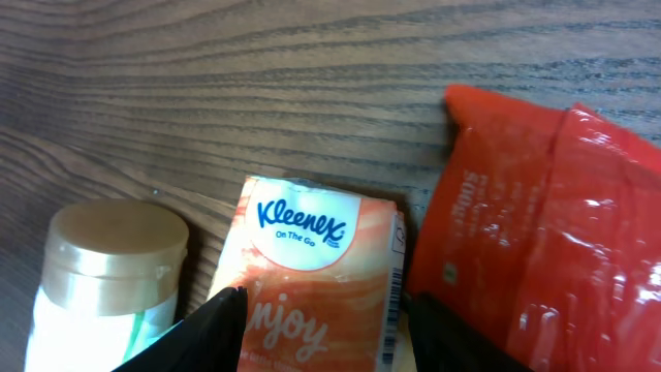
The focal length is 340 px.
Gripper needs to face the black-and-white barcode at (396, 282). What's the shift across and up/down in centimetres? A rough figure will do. right 2 / up 1
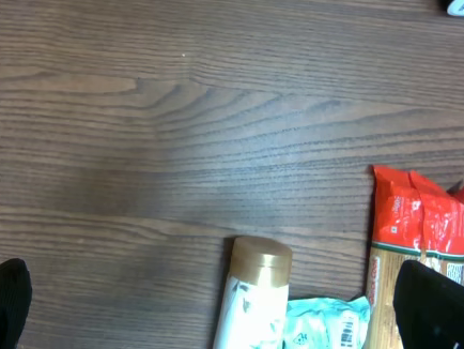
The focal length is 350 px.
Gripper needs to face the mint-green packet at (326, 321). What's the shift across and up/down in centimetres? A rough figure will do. right 10 / down 17
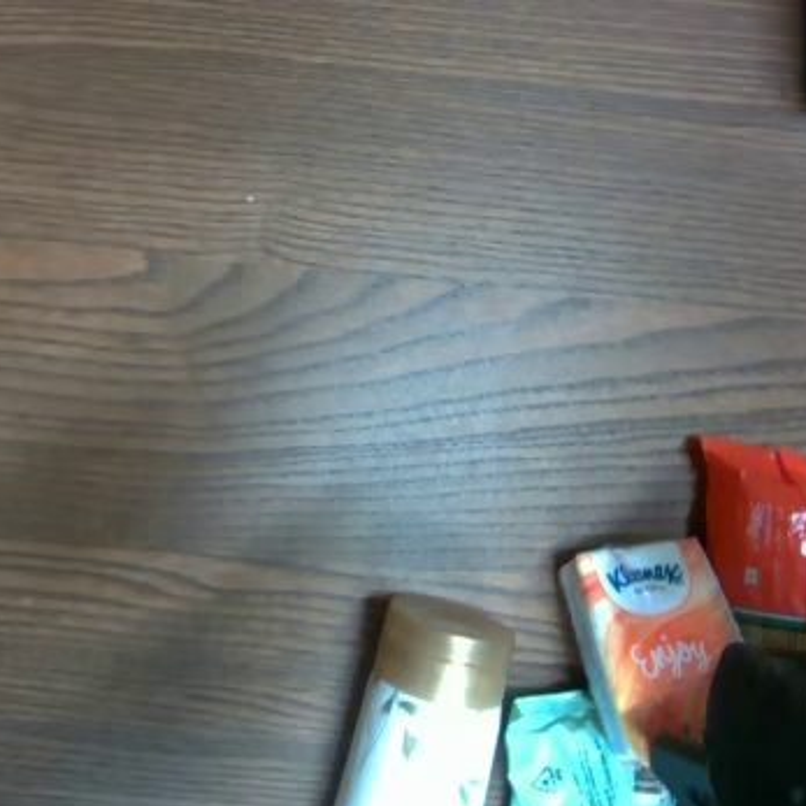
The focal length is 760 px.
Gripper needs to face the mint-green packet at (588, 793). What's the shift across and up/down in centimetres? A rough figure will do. right 11 / down 18
